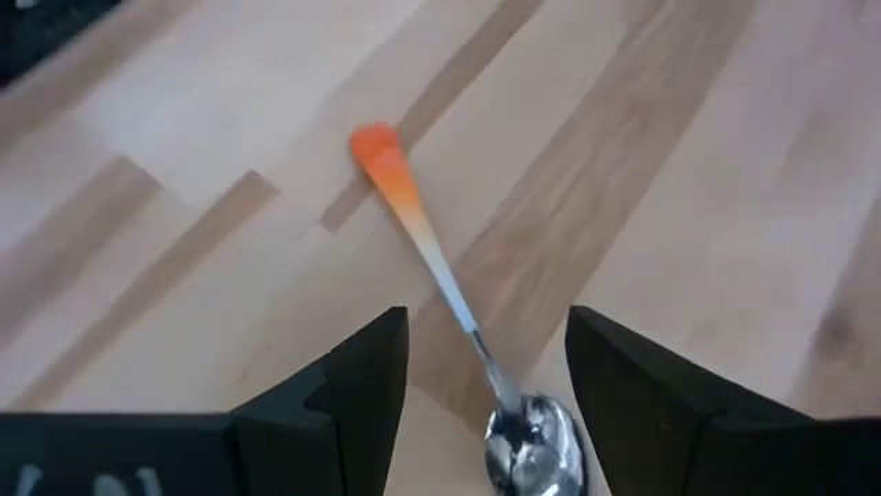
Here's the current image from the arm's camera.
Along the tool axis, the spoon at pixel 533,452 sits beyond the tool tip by 0.009 m.
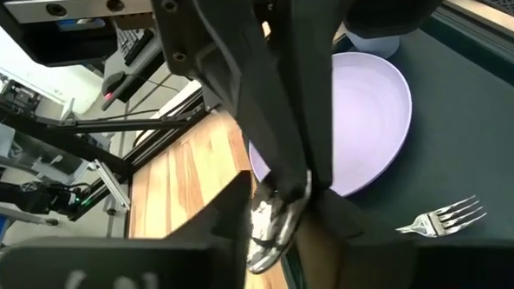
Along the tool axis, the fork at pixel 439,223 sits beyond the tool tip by 0.144 m.
